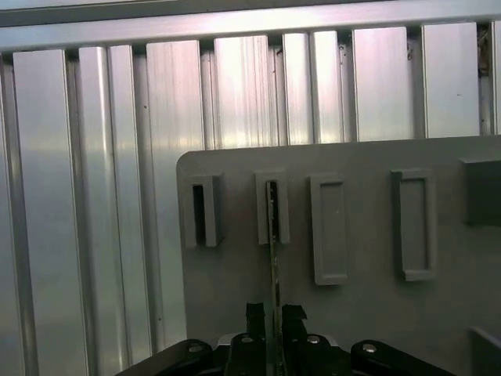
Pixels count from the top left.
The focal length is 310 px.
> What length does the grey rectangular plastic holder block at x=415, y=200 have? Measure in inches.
around 2.3 in
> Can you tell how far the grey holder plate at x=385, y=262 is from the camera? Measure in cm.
around 17.3 cm
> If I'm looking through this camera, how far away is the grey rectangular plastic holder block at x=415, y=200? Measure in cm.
around 16.3 cm
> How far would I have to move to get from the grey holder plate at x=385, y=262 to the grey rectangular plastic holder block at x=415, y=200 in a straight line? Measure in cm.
around 3.9 cm
